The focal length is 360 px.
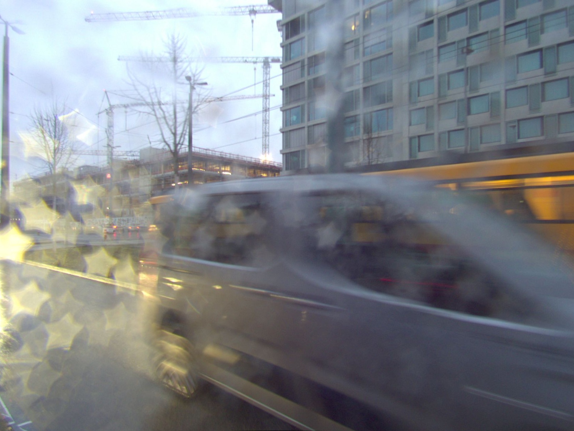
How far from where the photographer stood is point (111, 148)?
168ft

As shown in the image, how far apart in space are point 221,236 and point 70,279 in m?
8.74

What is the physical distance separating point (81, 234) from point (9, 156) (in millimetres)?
38902

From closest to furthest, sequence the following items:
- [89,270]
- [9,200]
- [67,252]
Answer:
1. [89,270]
2. [67,252]
3. [9,200]

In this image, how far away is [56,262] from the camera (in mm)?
12446

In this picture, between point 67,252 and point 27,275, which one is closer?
point 27,275

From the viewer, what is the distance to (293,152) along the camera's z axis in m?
50.7

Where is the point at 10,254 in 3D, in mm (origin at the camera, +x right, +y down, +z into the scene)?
(-13243, 1808, 16853)

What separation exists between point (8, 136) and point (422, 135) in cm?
3450

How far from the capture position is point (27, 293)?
7.47m

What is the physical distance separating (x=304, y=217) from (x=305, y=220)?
55 millimetres

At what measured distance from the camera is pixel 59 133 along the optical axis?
1670 centimetres

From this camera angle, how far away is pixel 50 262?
40.7ft

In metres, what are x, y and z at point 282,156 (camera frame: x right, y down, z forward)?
(-0.69, -8.37, 52.18)

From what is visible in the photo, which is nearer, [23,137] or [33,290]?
[33,290]

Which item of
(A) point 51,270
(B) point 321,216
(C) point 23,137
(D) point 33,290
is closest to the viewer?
(B) point 321,216

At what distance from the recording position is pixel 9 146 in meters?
19.5

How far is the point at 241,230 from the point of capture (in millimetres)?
2548

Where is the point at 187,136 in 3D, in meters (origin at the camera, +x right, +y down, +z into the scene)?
(-2.68, -2.05, 9.54)

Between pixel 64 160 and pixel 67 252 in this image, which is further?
pixel 67 252

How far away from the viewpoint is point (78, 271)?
993 centimetres

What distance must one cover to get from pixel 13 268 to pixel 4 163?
10.8 m

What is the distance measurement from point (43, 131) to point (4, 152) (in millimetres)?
5612
